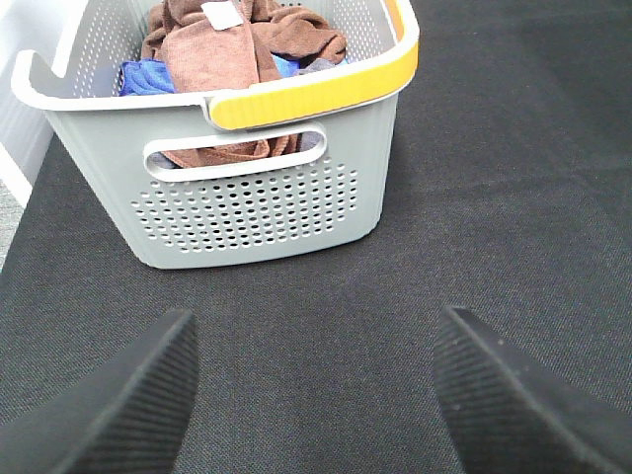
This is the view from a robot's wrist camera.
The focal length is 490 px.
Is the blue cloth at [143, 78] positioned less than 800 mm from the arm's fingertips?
Yes
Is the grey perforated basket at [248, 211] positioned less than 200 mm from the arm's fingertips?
No
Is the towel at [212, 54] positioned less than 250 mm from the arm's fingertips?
No
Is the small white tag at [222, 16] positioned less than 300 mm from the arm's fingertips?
No
